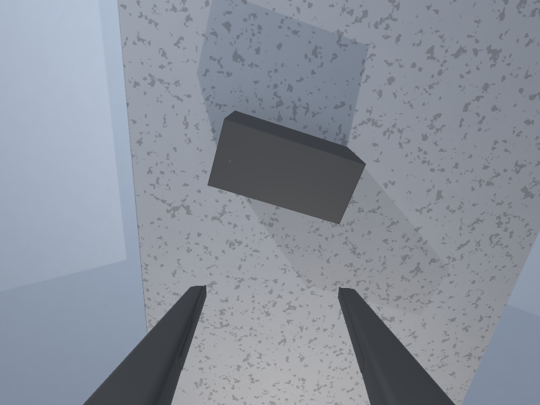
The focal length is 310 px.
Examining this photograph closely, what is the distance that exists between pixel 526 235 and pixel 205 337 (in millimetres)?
485

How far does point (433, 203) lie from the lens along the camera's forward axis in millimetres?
398

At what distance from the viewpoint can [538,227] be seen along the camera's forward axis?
1.342ft

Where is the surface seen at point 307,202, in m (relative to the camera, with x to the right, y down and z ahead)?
(0.038, 0.000, 0.311)

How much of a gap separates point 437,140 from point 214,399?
21.37 inches

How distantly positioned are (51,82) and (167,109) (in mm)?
1099

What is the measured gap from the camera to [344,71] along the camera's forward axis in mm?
342

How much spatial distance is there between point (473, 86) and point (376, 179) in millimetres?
146

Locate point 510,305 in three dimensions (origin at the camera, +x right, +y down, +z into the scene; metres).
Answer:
(1.166, 0.500, 1.489)

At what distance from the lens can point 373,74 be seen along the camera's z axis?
0.343 m

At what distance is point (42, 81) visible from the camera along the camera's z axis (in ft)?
3.744

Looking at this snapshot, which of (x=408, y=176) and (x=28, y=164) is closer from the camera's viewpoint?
(x=408, y=176)

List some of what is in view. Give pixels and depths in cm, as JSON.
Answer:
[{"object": "box", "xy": [285, 167], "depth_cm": 29.7}]

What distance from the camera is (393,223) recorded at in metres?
0.409

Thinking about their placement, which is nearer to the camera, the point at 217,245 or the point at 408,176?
the point at 408,176

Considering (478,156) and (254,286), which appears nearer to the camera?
(478,156)

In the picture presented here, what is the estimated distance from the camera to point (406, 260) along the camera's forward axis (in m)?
0.430

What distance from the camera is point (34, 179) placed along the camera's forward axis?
128.4cm
